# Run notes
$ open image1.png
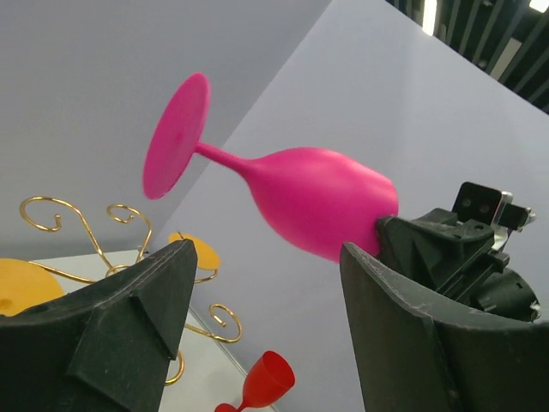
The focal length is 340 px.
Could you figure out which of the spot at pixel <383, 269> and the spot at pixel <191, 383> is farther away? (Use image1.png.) The spot at pixel <191, 383> is deeper.
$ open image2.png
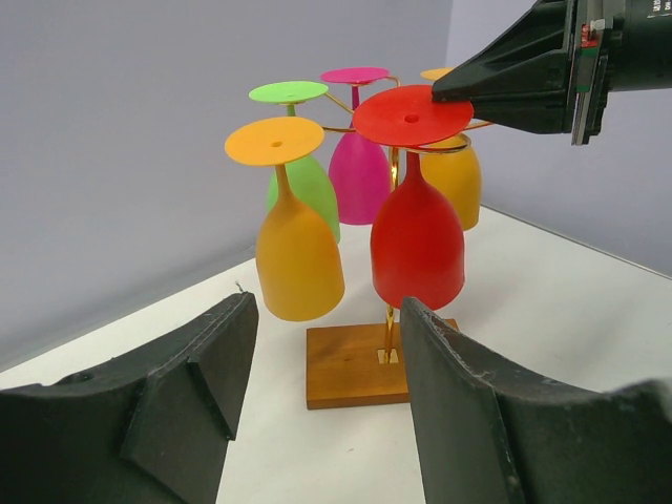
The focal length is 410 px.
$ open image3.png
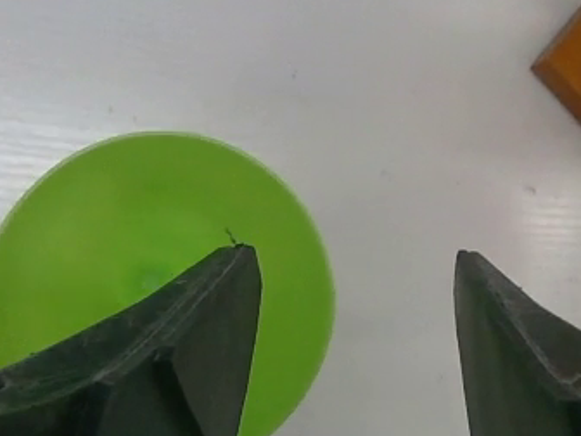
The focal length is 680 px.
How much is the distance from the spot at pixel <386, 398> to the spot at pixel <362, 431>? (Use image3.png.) Just about 2.1 cm.
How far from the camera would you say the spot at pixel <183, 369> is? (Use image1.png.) Its depth is about 69.4 cm.
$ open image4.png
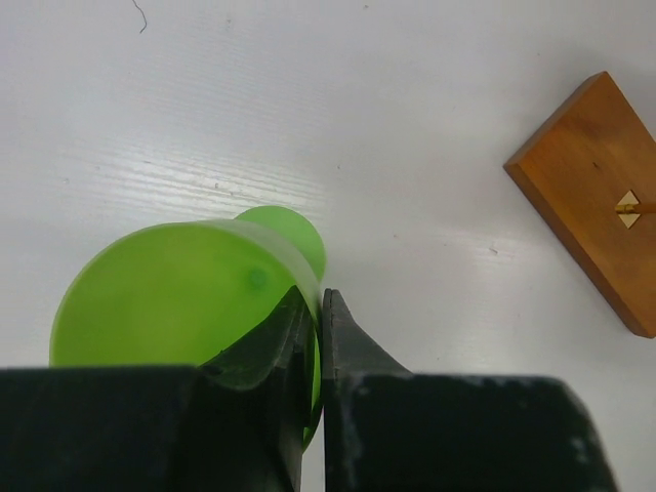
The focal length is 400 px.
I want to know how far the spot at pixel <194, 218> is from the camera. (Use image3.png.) It's about 18.7 cm away.
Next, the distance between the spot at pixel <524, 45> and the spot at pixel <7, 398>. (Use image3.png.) Close to 37.1 cm.
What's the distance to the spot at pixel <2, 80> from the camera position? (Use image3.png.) It's 32.4 cm away.
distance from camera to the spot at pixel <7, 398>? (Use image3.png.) Maybe 7.3 cm.
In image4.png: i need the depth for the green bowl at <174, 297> Approximately 14.4 cm.
